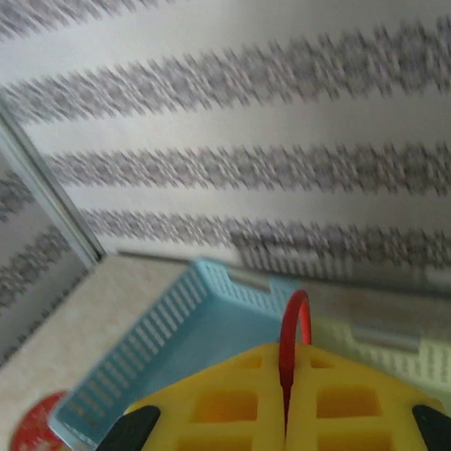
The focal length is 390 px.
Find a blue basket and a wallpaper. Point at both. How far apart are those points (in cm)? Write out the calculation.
Blue basket: at (218, 312), depth ≈ 63.4 cm
Wallpaper: at (402, 123), depth ≈ 44.5 cm
Gap in the image plane ≈ 35.7 cm
Depth gap = 63.4 - 44.5 = 18.9 cm
Total distance = √(gap in the image plane² + depth gap²) = √(35.7² + 18.9²) = 40.4 cm
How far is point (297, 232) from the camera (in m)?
0.620
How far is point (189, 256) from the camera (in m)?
0.773
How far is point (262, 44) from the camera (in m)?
0.446
